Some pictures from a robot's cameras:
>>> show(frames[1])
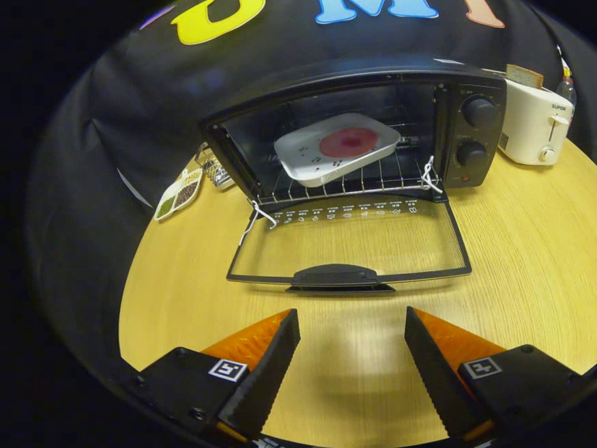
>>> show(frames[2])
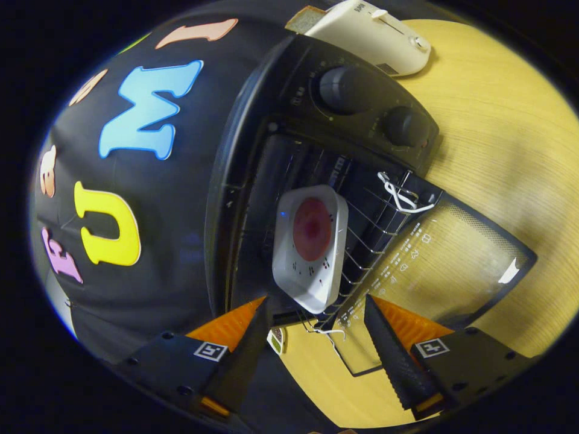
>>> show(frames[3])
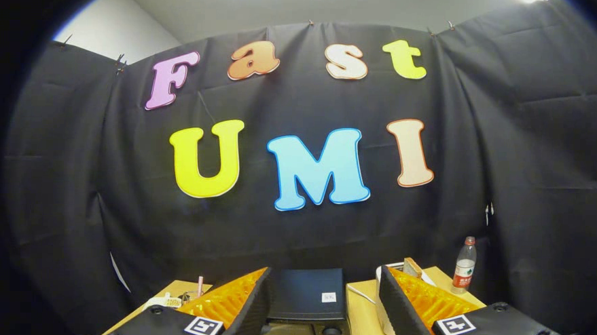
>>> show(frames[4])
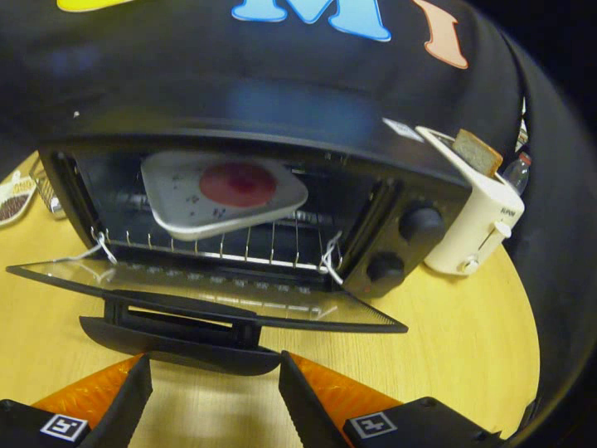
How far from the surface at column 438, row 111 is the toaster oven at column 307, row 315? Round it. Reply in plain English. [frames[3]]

Close to 92 centimeters.

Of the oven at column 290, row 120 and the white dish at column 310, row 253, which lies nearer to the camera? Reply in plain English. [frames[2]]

The oven is the nearer one.

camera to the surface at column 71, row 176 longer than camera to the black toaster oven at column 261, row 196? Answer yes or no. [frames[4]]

no

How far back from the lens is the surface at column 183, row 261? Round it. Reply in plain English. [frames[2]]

Looks like 55 centimeters.

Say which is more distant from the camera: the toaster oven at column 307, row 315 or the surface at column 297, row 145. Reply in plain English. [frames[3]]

It's the surface at column 297, row 145.

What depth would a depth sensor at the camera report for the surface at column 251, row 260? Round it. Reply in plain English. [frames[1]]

29 centimeters from the camera.

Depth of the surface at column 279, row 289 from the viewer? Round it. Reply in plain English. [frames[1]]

Estimated at 24 centimeters.

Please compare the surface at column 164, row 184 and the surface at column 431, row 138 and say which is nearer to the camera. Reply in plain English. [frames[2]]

The surface at column 431, row 138 is closer.

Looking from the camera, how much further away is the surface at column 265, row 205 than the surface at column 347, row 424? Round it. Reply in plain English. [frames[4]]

The surface at column 265, row 205 sits 18 centimeters further back.

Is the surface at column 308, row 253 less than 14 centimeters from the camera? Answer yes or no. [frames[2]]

no

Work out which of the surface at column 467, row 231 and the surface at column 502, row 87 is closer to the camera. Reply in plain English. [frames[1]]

The surface at column 502, row 87.

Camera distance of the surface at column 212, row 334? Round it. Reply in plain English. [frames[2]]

Estimated at 9 centimeters.

